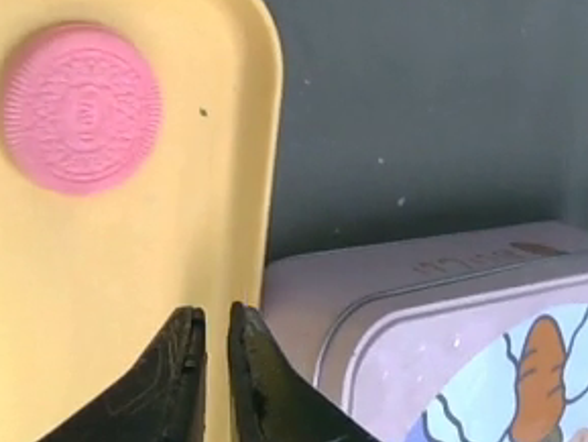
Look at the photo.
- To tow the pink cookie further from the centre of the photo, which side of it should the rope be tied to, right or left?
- Left
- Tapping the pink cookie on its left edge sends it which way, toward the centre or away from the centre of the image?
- Toward the centre
